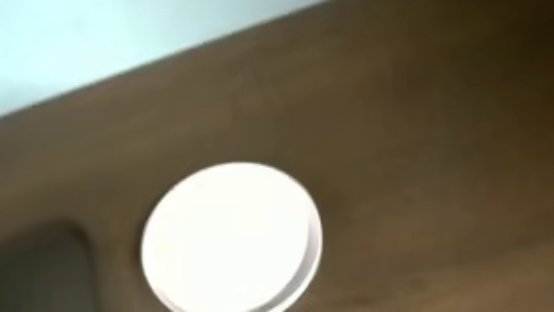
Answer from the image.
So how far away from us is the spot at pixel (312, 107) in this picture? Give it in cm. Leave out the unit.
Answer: 71.1
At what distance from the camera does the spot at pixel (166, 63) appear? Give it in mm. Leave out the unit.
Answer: 790
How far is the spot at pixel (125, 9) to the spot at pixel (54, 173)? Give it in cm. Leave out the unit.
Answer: 22.5
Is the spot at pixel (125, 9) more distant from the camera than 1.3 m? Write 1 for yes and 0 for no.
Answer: 0
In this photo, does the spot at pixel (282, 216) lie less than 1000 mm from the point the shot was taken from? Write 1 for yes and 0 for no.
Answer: 1
